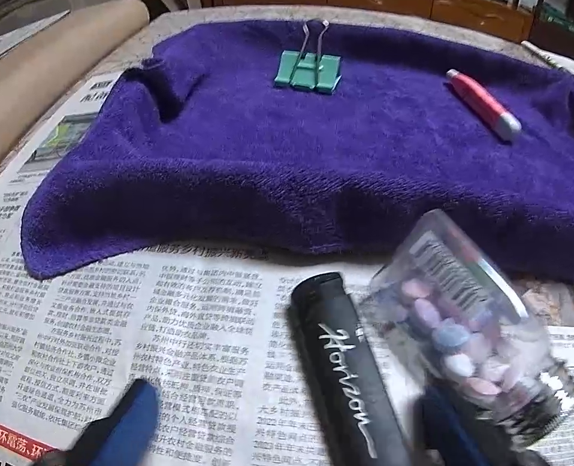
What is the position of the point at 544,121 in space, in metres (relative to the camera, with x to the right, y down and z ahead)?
(0.205, -0.098, 0.235)

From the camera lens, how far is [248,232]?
5.50 inches

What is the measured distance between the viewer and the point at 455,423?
3.14 inches

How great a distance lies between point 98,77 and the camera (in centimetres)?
30.0

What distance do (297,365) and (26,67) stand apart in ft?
1.12

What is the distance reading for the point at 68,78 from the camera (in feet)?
0.95

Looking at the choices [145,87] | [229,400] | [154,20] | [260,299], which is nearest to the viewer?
[229,400]

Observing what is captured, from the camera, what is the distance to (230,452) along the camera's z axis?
9.7 cm

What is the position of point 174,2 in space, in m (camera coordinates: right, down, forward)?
(-0.593, -1.259, 1.633)

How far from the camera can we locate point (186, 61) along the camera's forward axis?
0.23 meters

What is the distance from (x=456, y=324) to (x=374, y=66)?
9.38 inches

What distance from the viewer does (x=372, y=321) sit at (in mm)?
128

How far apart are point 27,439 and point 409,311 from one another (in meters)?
0.14

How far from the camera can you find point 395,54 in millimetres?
266

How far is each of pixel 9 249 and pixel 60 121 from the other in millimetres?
137

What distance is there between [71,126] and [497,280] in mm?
283

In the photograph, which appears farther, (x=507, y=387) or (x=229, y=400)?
(x=229, y=400)

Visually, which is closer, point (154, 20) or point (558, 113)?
point (558, 113)

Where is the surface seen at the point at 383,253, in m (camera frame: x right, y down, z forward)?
(0.040, 0.008, 0.147)

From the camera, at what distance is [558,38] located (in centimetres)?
155.0

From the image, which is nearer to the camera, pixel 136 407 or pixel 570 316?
pixel 136 407

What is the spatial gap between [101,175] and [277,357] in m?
0.10

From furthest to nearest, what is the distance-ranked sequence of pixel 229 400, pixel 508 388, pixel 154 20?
pixel 154 20 > pixel 229 400 > pixel 508 388
